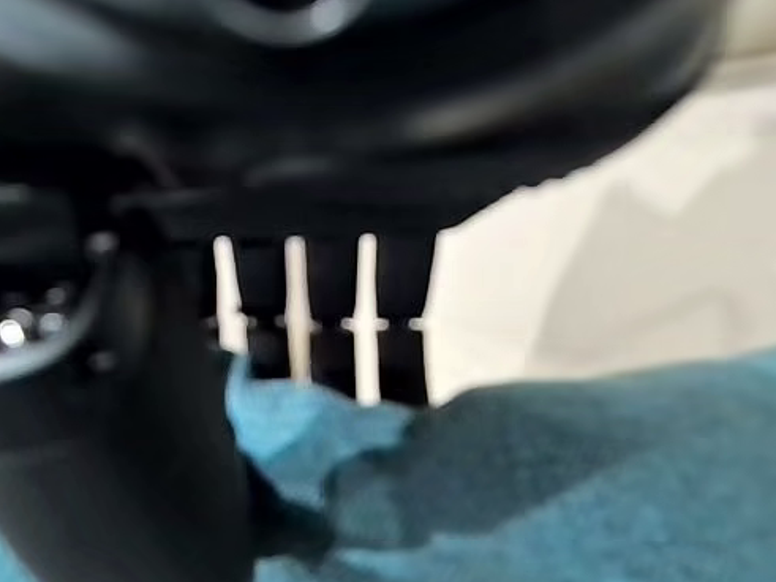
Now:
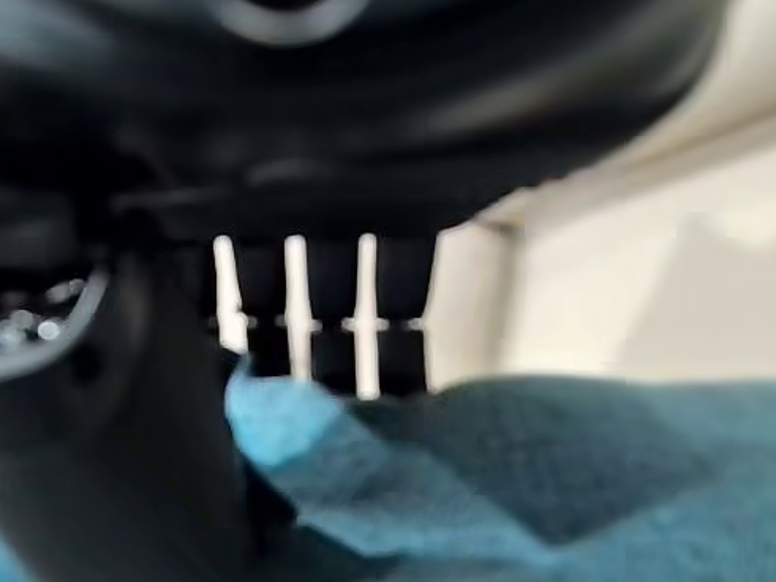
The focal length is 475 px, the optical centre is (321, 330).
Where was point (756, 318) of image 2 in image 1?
[494, 268]
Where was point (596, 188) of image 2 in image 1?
hidden
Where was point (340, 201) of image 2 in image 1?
on the gripper
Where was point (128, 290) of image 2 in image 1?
on the gripper
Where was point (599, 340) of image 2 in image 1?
hidden
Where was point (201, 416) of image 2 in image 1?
on the gripper
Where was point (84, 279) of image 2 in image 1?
on the gripper
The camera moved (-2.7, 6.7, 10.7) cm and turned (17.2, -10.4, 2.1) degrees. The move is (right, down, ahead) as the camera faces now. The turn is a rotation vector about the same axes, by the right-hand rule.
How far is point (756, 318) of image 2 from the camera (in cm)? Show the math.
Match in image 1: (494, 268)
Lens distortion: small
Without the rotation = (494, 268) rotated by (-17.2, 10.4, -2.1) degrees = (601, 404)
Parallax in x = 601 - 756 = -155 px
Pixels from centre = 601 - 321 = 280 px
Depth = (focal length * move right - pixels from centre * move ahead) / parallax = (475 * (-2.7) - 280 * 10.7) / (-155) = (-1282.5 - 2996) / (-155) = -4278.5 / (-155) = 27.6 cm
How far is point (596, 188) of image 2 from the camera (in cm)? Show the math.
Match in image 1: hidden, so can't triangulate
Depth by eye ≈ 39.9 cm
